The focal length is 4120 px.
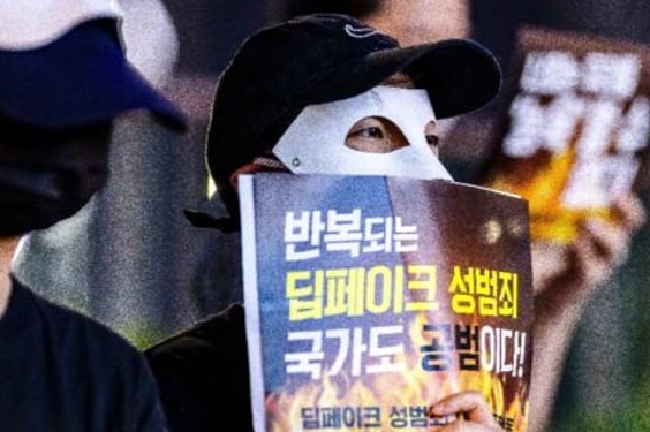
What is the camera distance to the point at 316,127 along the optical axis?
4887 millimetres

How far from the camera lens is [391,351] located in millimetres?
4629

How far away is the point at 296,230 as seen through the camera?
181 inches

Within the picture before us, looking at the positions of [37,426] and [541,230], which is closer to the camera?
[37,426]

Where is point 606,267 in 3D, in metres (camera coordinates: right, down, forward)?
(0.50, 0.09, 7.38)

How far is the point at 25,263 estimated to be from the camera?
6806 millimetres

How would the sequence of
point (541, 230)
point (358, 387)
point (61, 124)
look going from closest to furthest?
point (61, 124) < point (358, 387) < point (541, 230)

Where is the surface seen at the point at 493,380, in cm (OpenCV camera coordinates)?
(19, 19, 474)

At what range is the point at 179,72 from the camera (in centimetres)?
753

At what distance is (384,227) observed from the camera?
4676mm

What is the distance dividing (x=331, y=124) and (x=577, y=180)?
7.06 ft

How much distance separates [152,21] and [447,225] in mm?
2920

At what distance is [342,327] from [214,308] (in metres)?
1.10

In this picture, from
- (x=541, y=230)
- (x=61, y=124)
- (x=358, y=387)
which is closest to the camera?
(x=61, y=124)

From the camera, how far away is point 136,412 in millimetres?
3985

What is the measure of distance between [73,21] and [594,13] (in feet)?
18.6

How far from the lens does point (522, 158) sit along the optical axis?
6683mm

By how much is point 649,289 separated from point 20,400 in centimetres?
576

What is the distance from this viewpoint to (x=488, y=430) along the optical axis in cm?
463

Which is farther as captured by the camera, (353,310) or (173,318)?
(173,318)

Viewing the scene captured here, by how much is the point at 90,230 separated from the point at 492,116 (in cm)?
116

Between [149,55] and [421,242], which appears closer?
[421,242]

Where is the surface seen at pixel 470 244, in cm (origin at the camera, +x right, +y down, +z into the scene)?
(17, 3, 477)
